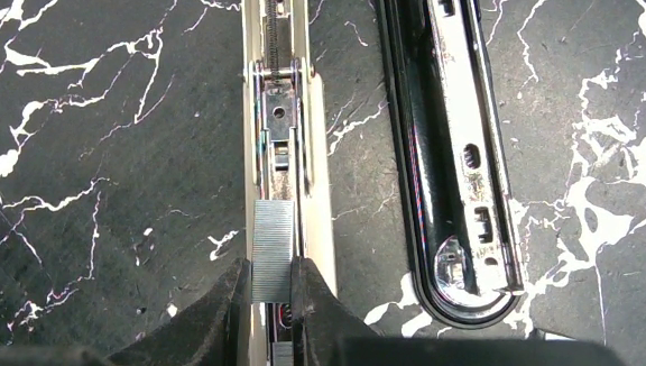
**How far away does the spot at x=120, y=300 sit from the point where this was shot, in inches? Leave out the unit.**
8

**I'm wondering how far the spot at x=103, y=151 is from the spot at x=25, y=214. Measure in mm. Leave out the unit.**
44

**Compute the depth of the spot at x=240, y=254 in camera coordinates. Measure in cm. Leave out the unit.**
20

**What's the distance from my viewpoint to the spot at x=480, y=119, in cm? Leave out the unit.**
17

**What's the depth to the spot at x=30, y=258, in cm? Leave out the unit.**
20

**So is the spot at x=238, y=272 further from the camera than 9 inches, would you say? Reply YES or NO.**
NO

